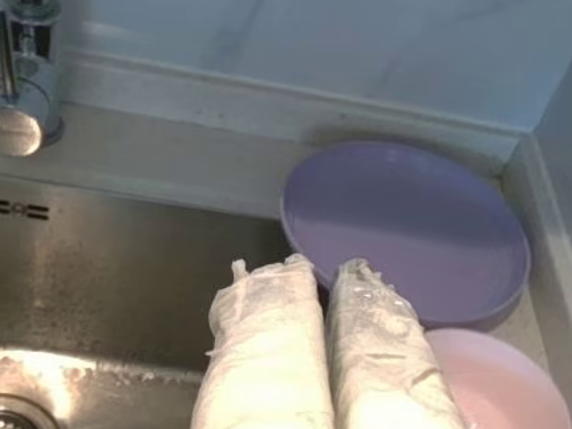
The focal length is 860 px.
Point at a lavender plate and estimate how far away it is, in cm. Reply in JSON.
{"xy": [404, 225], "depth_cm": 72.7}
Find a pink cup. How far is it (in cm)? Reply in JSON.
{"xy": [510, 411], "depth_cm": 60.6}
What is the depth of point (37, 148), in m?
0.657
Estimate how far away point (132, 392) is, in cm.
85.8
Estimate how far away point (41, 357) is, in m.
0.855
